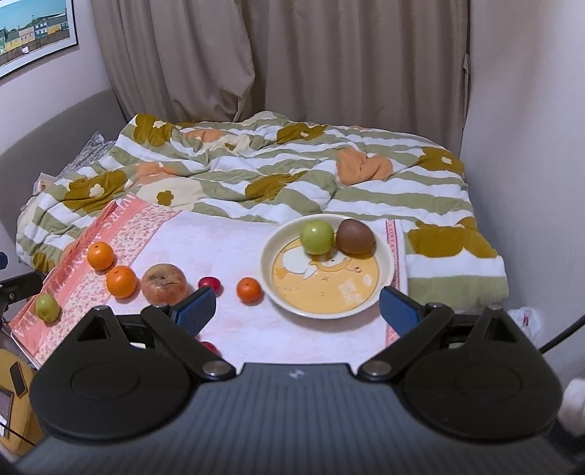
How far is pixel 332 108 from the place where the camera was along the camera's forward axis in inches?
55.52

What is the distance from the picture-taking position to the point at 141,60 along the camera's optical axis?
4.170 feet

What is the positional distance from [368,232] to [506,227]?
2.343 feet

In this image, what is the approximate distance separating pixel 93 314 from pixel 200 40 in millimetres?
1544

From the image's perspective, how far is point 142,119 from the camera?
116.0 cm

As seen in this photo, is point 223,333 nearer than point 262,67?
Yes

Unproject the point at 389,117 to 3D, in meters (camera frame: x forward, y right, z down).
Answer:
(1.353, 0.518, -0.591)

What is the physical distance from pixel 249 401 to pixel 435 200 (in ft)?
2.930

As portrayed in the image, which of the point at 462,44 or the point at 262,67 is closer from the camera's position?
the point at 462,44

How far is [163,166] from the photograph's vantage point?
3.428ft

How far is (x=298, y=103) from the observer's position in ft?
4.705

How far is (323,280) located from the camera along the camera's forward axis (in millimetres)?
399

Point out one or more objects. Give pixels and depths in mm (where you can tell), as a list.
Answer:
- striped flowered quilt (292,175)
- brownish apple (163,284): 342 mm
- cream plate (384,270): 384 mm
- pink-and-white cloth (219,249): 467 mm
- brown kiwi (355,236): 413 mm
- small green fruit (46,308)

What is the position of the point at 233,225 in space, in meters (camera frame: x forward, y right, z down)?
(0.524, -0.121, 0.002)

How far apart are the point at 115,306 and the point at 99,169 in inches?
39.49

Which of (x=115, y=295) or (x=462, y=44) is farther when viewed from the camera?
(x=462, y=44)

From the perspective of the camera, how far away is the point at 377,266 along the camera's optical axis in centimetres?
40.6

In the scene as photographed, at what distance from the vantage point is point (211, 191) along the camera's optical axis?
916mm
